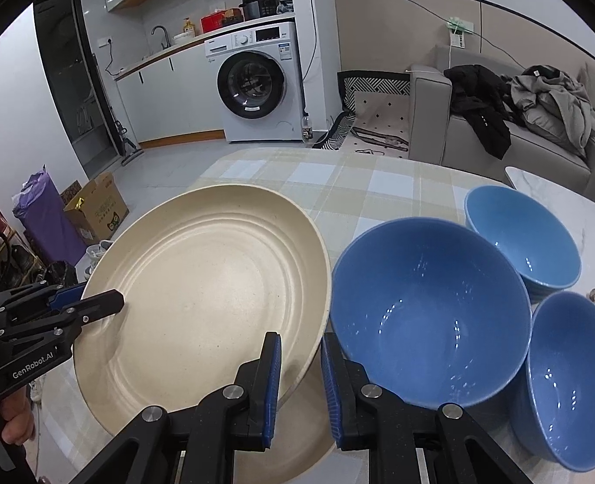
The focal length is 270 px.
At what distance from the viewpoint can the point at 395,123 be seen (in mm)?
2013

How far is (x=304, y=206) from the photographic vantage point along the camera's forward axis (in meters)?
0.446

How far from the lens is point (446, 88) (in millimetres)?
1052

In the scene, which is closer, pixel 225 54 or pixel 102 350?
pixel 102 350

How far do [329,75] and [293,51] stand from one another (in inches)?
13.65

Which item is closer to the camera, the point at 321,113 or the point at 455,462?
the point at 455,462

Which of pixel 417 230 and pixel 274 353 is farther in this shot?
pixel 417 230

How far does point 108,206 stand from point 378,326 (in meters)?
1.636

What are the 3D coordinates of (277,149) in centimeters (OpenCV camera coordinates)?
(-4.8, -22.9, 62.8)

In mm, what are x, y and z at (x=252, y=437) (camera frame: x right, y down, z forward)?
(-12, 52, 57)

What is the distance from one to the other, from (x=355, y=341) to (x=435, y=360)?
94 mm

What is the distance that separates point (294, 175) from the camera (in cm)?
52.4

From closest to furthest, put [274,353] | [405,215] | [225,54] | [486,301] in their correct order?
1. [274,353]
2. [486,301]
3. [405,215]
4. [225,54]

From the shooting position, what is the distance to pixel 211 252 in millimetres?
199

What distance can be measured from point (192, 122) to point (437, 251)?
242.9cm

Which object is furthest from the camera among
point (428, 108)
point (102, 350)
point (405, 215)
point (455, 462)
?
point (428, 108)

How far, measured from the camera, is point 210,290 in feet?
0.590

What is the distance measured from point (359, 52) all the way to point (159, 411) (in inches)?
93.35

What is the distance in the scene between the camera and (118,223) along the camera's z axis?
1407 millimetres

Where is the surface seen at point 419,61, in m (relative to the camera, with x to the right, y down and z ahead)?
(0.936, -1.450, 1.578)

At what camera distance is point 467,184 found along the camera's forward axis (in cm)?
45.7

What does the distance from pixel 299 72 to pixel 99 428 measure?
74.75 inches

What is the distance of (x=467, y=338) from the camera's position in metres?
0.215
